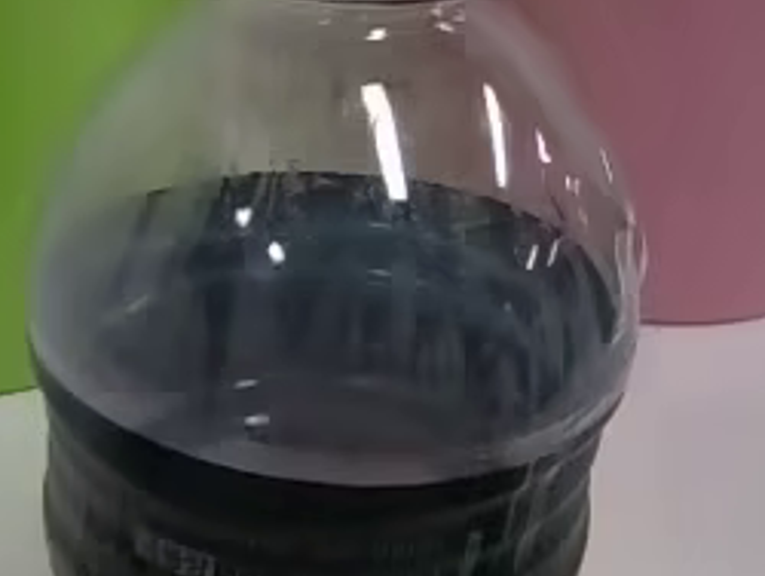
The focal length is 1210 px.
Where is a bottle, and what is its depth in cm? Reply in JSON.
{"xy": [328, 353], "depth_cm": 11.1}
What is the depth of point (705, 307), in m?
0.364
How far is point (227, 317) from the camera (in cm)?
11.3
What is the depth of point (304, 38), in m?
0.112
